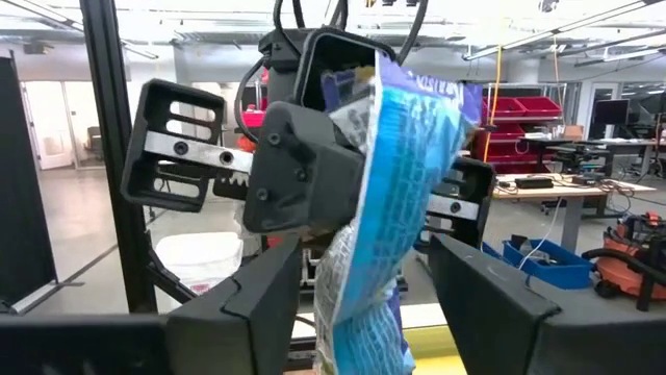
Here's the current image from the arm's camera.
What depth would a depth sensor at the camera report for point (168, 84), in cm? 14.8 cm
Point (154, 256) — depth, in cm? 58.8 cm
How far off is point (299, 155) from whoever took this picture, in cm? 14.2 cm
What depth would a depth sensor at the camera report for point (16, 107), in cm? 254.3 cm
Based on this photo, what's the distance between point (154, 256) and point (168, 84), in cm? 52.8 cm
How distant is point (155, 115) from point (16, 107), in cm? 340.9 cm
